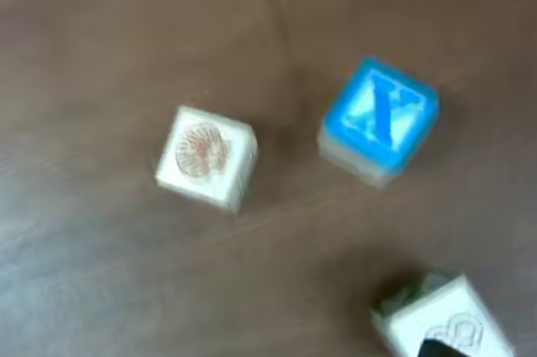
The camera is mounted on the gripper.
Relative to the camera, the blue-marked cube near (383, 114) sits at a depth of 15.0 cm.
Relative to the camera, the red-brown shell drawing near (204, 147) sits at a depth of 16.2 cm.
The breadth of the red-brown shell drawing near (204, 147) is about 2.0 cm.
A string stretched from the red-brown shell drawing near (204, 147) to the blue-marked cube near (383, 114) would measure 6.4 cm.
